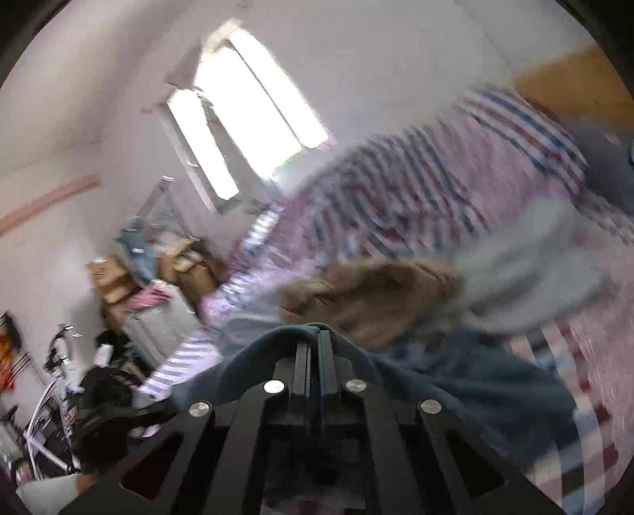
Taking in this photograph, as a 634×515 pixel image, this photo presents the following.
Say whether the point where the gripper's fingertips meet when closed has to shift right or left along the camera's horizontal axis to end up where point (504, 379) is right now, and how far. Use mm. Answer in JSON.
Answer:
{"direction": "right", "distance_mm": 214}

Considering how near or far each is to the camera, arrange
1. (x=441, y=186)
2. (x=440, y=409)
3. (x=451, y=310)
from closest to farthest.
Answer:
1. (x=440, y=409)
2. (x=451, y=310)
3. (x=441, y=186)

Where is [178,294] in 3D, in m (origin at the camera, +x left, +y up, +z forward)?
(0.885, -0.131, 1.427)

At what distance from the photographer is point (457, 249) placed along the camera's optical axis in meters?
0.525

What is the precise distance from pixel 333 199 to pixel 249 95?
3.572 feet

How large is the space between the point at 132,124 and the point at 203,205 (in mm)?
1230

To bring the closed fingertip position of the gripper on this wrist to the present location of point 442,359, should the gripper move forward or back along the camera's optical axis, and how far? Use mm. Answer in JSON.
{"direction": "forward", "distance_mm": 149}

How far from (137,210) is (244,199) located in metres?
1.050

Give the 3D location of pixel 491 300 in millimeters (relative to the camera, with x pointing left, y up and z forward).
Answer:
(-294, -42, 321)

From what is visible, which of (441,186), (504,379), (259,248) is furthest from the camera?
(259,248)

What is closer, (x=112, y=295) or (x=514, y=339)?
(x=514, y=339)

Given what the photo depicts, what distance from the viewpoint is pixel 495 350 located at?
0.815ft

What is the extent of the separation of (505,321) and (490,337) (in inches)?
1.75

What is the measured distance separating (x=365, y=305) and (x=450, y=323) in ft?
0.494

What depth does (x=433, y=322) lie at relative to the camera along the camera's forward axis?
35.0 cm

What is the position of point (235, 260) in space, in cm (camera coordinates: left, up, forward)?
(36.1, 6.6, 109.4)

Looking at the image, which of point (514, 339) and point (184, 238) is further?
point (184, 238)

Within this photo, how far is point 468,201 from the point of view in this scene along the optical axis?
23.64 inches

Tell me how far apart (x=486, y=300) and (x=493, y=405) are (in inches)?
8.33

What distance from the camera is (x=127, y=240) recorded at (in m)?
1.358

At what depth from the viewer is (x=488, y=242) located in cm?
48.3

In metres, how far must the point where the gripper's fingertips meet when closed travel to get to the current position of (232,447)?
0.080

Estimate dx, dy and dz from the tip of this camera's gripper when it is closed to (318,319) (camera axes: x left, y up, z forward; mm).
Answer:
(-9, -46, 320)

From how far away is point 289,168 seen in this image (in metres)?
1.322

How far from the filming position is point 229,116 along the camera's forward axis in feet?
4.235

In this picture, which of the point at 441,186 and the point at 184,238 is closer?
the point at 441,186

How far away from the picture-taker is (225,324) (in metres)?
0.588
